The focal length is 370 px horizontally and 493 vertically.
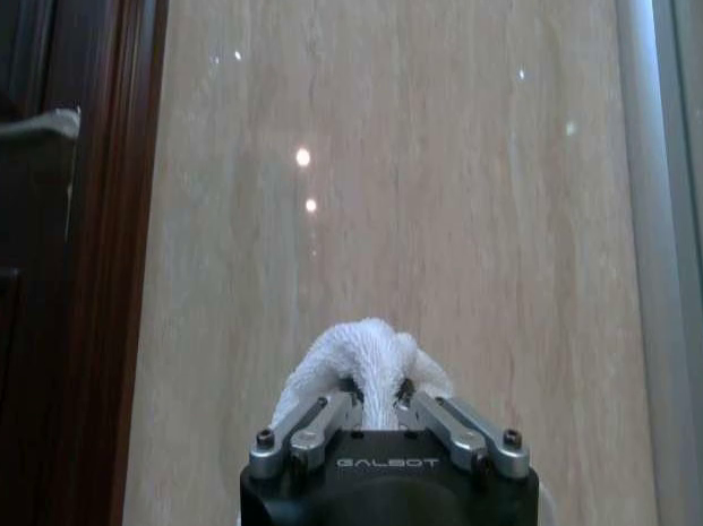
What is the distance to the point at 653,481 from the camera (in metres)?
0.306

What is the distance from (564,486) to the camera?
0.990 feet

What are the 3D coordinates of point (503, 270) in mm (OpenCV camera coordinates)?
(136, 5, 329)

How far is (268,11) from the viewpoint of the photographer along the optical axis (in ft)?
1.167

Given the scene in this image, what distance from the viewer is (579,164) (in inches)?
13.80

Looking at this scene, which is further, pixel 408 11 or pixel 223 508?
pixel 408 11

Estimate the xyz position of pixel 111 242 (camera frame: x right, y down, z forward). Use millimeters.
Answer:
(-189, -12, 292)

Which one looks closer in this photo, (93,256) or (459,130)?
(93,256)

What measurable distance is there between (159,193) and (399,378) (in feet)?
0.827

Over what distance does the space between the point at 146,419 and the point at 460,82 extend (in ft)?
1.168

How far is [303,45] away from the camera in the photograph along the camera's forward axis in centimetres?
35.3

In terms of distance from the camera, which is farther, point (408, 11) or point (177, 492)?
point (408, 11)

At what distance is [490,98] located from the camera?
0.356 m

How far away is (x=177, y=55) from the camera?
34.3cm

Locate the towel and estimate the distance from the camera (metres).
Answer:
(365,355), 0.188 metres

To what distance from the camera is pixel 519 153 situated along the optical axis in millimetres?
349

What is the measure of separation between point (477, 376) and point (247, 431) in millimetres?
194

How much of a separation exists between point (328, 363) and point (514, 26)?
0.330m
